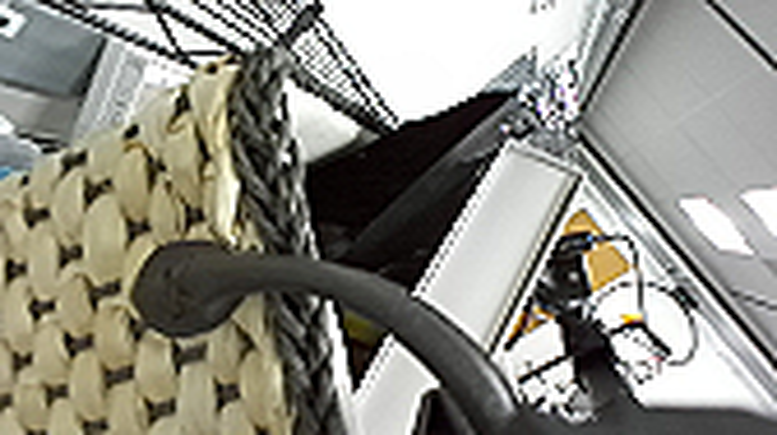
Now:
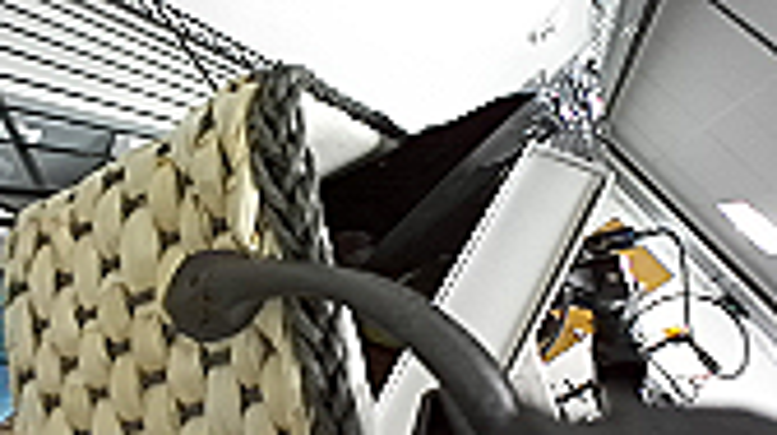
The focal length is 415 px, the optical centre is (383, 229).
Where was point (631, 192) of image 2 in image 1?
[602, 187]
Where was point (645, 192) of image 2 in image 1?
[614, 187]
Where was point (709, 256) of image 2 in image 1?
[667, 251]
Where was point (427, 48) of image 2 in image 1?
[433, 0]
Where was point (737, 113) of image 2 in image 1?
[710, 109]
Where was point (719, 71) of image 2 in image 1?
[698, 66]
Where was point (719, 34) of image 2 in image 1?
[702, 28]
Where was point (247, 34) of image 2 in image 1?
out of view
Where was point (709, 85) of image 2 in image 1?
[687, 80]
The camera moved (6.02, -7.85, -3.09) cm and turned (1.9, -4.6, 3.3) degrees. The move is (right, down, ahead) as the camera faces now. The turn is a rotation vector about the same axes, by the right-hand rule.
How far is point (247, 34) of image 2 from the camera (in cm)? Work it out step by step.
Same point in image 1: out of view, so can't triangulate
Depth by eye ≈ 75.9 cm
